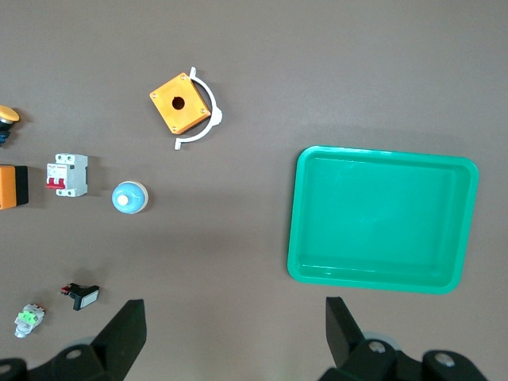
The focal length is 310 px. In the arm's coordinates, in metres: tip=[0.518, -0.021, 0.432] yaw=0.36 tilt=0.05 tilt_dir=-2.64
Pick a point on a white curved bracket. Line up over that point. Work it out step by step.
White curved bracket: at (216, 118)
Going straight down, the gripper lands at: (258, 195)
Gap right in the image ≈ -0.074 m
Gap up in the image ≈ 0.144 m
Image right, in the arm's axes = (cos(yaw), sin(yaw)) = (cos(0.36), sin(0.36)) = (0.936, 0.352)
Image up, in the arm's axes = (-sin(yaw), cos(yaw)) = (-0.352, 0.936)
Move = gap right · image right + gap up · image up = -0.074 · (0.936, 0.352) + 0.144 · (-0.352, 0.936) = (-0.120, 0.109) m
Target = tip + move = (0.518, -0.021) + (-0.120, 0.109) = (0.398, 0.088) m
Distance to move = √((-0.120)² + 0.109²) = 0.162 m
Lined up already (within 0.02 m)? 0.162 ≥ 0.02, so no
